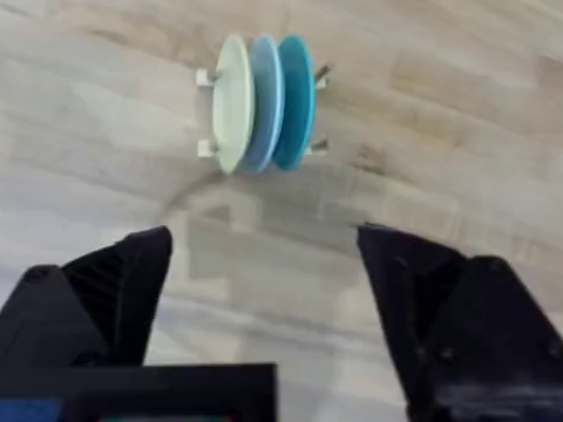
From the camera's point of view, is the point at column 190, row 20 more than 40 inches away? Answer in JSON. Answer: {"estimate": false}
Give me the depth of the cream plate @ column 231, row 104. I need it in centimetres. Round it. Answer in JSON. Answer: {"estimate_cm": 36}
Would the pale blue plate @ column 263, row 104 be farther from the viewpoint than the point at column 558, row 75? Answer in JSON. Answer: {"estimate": false}
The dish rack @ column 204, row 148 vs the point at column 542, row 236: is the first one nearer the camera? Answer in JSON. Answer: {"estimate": true}
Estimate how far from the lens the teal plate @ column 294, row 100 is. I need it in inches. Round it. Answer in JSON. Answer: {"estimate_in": 13}
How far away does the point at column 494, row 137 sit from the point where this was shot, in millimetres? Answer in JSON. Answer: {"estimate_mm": 479}
